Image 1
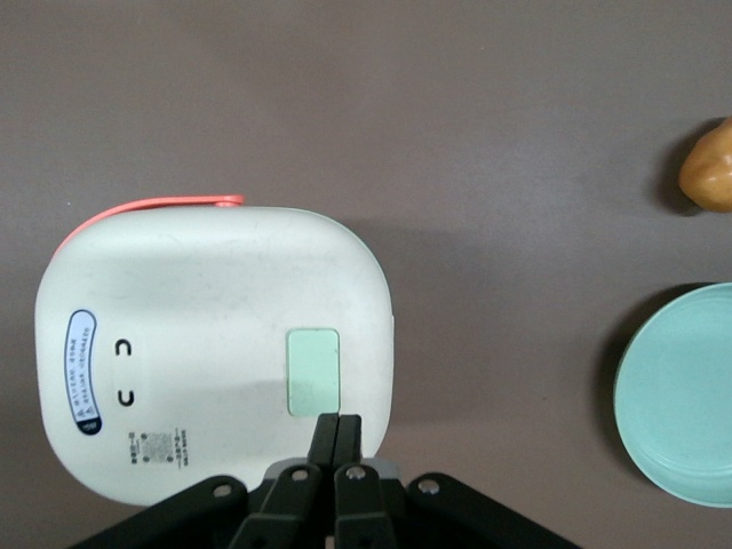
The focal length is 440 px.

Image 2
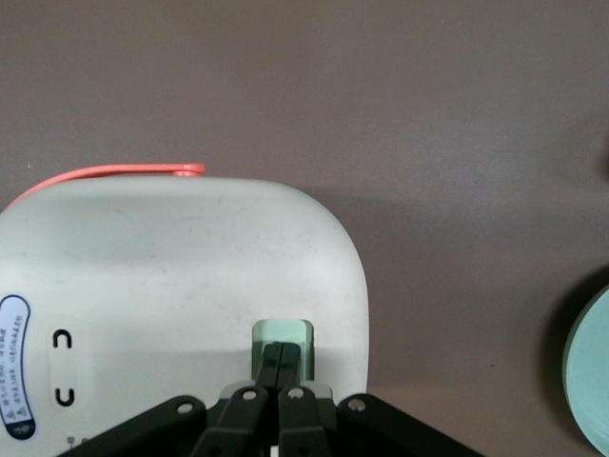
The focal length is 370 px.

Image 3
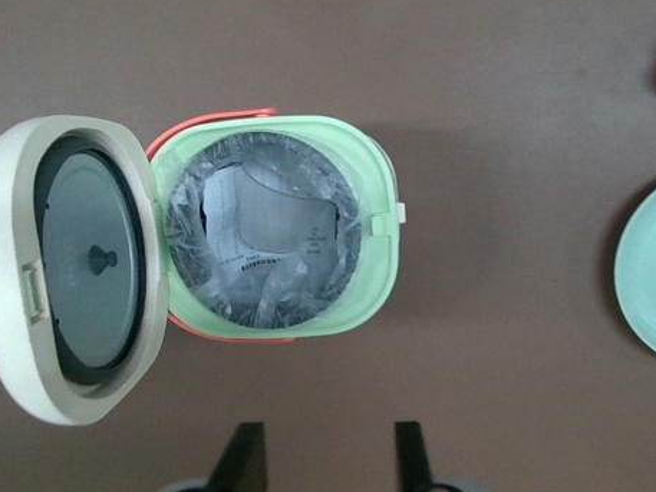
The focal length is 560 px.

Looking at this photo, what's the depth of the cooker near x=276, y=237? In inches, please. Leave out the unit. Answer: 15.2
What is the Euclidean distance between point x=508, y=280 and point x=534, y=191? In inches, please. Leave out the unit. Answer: 3.6
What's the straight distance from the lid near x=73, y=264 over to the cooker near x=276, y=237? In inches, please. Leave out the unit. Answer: 5.1
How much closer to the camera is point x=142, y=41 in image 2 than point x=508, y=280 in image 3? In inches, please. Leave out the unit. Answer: 8.7
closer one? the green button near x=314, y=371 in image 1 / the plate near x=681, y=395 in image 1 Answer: green button
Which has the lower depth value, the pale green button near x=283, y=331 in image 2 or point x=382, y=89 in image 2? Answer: pale green button near x=283, y=331 in image 2
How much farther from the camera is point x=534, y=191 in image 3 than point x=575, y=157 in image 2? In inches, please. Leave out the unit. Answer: 7.7
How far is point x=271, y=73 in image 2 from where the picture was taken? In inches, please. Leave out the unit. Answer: 12.7
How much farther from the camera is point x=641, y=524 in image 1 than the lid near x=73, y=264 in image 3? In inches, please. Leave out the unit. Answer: 3.9
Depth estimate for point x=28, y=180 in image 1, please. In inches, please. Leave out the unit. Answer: 15.5
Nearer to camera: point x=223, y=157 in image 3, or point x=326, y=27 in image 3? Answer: point x=223, y=157 in image 3
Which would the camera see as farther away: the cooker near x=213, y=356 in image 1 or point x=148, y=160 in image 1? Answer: point x=148, y=160 in image 1
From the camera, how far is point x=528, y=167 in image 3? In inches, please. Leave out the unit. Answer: 20.5
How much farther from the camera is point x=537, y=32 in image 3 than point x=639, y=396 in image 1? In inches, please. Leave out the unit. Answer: 4.3
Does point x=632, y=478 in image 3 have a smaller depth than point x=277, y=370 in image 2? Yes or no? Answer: no
